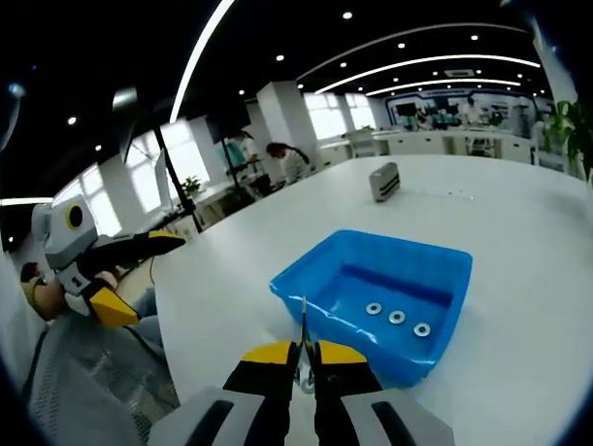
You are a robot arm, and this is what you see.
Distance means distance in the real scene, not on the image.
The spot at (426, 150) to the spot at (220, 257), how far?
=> 256.4 centimetres
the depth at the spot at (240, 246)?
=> 45.4 centimetres
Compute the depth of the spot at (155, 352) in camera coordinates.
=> 18.7 centimetres
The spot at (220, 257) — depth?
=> 42.6 centimetres
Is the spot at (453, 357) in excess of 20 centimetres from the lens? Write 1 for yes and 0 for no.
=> 0
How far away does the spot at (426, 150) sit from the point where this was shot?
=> 202.9 centimetres
